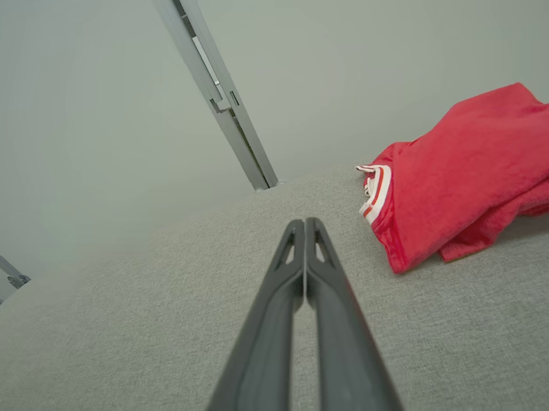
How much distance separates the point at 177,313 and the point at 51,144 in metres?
0.770

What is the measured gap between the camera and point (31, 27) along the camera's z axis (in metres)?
0.642

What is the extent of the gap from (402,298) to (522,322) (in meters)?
0.077

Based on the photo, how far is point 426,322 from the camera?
193 millimetres

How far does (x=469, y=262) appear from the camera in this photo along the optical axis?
0.214 meters

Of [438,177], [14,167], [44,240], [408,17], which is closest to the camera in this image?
[438,177]

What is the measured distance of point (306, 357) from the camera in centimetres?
21.1

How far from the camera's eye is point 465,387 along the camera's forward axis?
156 mm

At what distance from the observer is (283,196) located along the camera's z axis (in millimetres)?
430

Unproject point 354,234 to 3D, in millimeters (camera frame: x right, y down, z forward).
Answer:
(85, 31, 291)

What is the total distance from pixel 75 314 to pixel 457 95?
2.811 feet

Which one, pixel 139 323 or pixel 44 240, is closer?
pixel 139 323

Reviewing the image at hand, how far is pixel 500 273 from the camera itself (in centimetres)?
19.7

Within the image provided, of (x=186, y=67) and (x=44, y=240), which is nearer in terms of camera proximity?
(x=186, y=67)

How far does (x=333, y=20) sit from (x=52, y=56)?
66.0 cm

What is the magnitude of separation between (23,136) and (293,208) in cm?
84.9

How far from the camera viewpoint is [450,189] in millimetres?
221

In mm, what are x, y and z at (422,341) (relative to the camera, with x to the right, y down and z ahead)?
(102, 94, 185)

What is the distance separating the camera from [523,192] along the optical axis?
193 millimetres

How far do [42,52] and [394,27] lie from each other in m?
0.812

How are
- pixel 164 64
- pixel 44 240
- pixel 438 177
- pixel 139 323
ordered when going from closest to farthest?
pixel 438 177 → pixel 139 323 → pixel 164 64 → pixel 44 240

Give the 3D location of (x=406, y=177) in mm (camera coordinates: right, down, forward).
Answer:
(125, -26, 255)

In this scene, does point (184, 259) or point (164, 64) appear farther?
point (164, 64)
